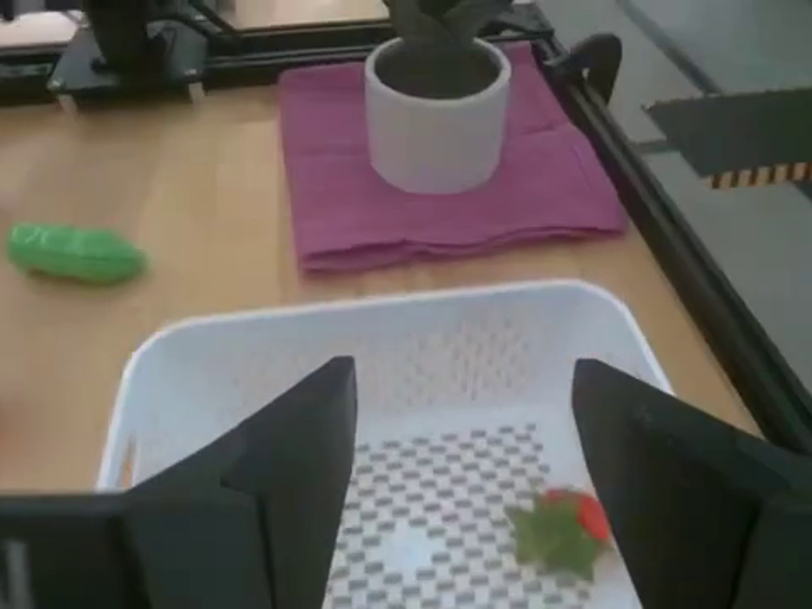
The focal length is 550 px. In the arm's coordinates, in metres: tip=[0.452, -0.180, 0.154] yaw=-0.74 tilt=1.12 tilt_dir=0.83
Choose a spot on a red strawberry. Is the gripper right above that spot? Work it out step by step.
Red strawberry: pixel (565, 520)
Where the gripper would land: below the picture
Gap right in the picture ≈ 0.065 m
Gap up in the picture ≈ 0.036 m
Picture right, in the arm's axes = (cos(yaw), sin(yaw)) = (cos(-0.74), sin(-0.74)) = (0.738, -0.674)
Picture up, in the arm's axes = (-sin(yaw), cos(yaw)) = (0.674, 0.738)
Move = gap right × picture right + gap up × picture up = 0.065 × (0.738, -0.674) + 0.036 × (0.674, 0.738) = (0.072, -0.017) m
Goal = tip + move = (0.452, -0.180) + (0.072, -0.017) = (0.524, -0.197) m
Distance to move = √(0.072² + (-0.017)²) = 0.074 m
Lined up (within 0.02 m)? 0.074 ≥ 0.02, so no
